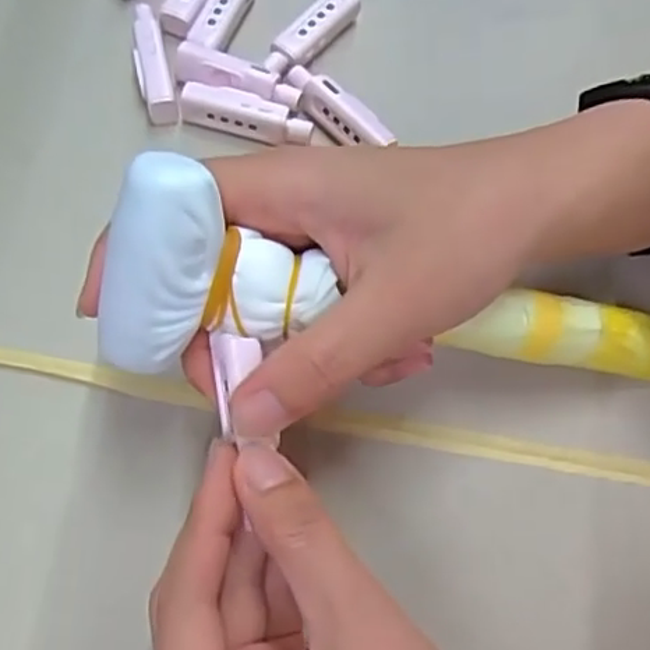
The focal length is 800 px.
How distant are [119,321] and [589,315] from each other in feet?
0.53

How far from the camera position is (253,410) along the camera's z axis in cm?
22.5

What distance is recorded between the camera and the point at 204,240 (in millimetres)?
225

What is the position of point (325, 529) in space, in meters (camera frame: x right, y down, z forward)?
(0.000, 0.054, 0.209)

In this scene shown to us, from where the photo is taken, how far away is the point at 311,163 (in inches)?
9.36

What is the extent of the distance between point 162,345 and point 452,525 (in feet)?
0.42

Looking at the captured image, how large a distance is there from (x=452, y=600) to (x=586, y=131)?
0.16 meters

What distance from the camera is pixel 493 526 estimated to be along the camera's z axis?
0.959 feet

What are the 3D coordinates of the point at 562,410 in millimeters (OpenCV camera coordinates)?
(90, 33, 311)

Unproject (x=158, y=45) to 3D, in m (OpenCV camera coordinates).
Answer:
(-0.072, -0.120, 0.349)

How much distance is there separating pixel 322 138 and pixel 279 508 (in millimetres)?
190

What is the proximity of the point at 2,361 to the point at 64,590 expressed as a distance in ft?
0.30

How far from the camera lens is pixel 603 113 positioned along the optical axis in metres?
0.28

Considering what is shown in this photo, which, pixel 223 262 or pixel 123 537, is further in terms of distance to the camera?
pixel 123 537

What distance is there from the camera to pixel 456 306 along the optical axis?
23.5 cm

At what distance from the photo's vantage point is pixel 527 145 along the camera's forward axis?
10.25 inches

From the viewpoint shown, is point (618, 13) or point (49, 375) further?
point (618, 13)

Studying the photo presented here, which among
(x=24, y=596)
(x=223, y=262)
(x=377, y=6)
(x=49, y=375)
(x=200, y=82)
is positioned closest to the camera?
(x=223, y=262)

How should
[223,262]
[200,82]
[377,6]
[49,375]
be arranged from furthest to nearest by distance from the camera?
1. [377,6]
2. [200,82]
3. [49,375]
4. [223,262]

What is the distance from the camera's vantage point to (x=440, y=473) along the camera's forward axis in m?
0.30

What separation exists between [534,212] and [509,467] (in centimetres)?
10.3

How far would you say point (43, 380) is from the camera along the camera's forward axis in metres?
0.30

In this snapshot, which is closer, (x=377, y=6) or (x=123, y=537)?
(x=123, y=537)
